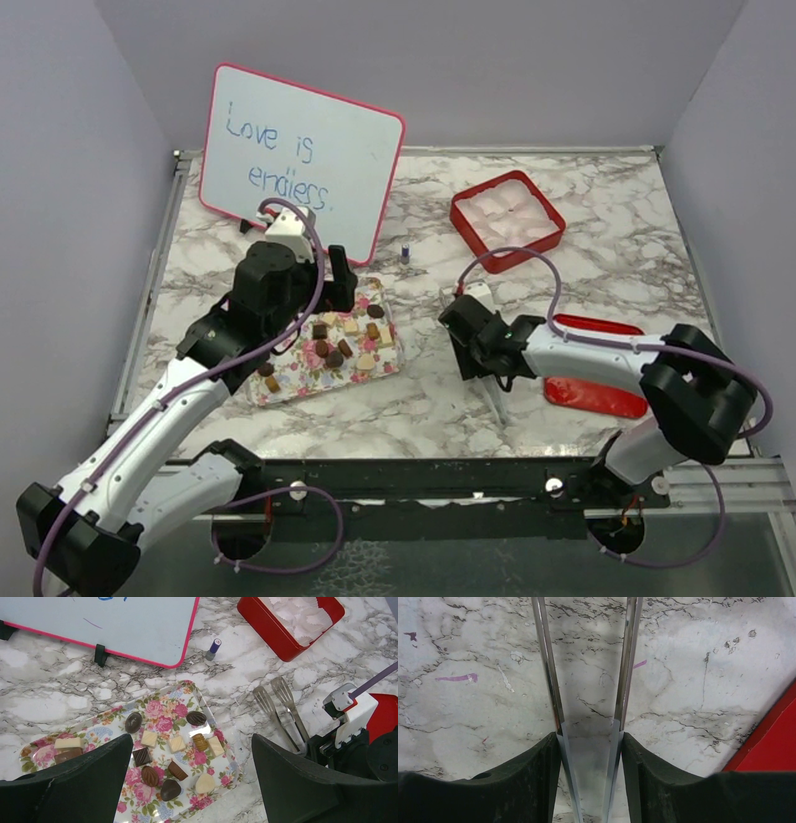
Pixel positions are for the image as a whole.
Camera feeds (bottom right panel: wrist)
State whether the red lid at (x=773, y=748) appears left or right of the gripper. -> right
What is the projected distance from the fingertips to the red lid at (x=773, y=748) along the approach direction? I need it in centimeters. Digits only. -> 0.6
